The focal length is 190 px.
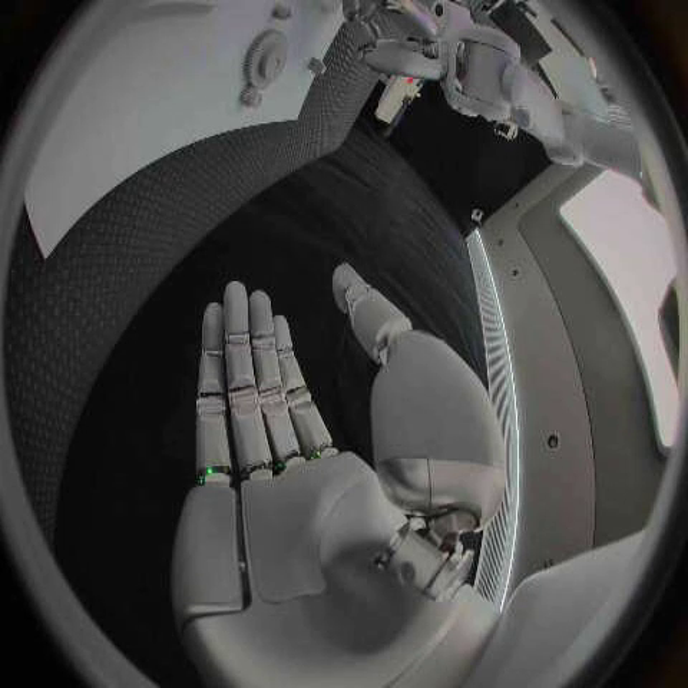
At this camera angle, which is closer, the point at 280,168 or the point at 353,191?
the point at 280,168

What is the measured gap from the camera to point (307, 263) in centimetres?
78.0

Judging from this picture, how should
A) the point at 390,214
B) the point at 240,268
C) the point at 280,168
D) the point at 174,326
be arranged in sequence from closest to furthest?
the point at 280,168 < the point at 174,326 < the point at 240,268 < the point at 390,214

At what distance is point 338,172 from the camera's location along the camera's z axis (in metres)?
1.07

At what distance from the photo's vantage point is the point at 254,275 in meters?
0.65

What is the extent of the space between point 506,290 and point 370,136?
1885 millimetres

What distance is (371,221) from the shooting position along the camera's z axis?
3.597ft

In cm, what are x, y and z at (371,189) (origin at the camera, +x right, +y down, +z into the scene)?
(23.7, -87.9, 121.0)

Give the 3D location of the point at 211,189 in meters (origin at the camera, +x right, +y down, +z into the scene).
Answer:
(-0.172, -0.166, 0.197)

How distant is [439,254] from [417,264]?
482 millimetres

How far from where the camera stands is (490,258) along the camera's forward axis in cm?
185.7

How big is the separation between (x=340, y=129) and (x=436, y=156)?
220.0 cm

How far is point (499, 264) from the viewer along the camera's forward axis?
5.579ft

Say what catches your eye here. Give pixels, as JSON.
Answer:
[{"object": "board", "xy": [129, 86]}, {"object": "dark desk", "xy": [115, 287]}]

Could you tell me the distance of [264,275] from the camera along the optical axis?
2.184ft

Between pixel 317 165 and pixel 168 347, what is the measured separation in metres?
1.10

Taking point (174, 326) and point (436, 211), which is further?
point (436, 211)

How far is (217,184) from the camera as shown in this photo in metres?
0.20
